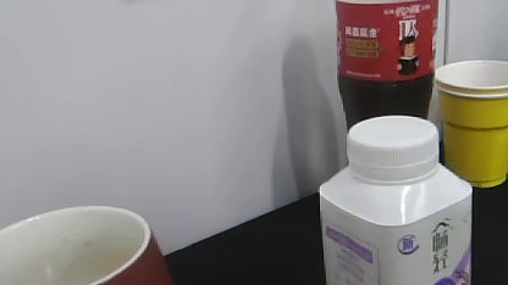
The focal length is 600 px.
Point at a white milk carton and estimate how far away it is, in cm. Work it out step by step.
Location: (395, 208)
Endpoints: (322, 238), (471, 228)
Size in the image = √((471 − 322)² + (238 − 228)²) = 149 px
True size ≈ 6.7 cm
Distance from the camera = focal length × true size / size in the image = 600 × 6.7 / 149 = 27.0 cm
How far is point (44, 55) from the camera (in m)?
0.320
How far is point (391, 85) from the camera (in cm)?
35.8
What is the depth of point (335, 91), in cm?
45.6
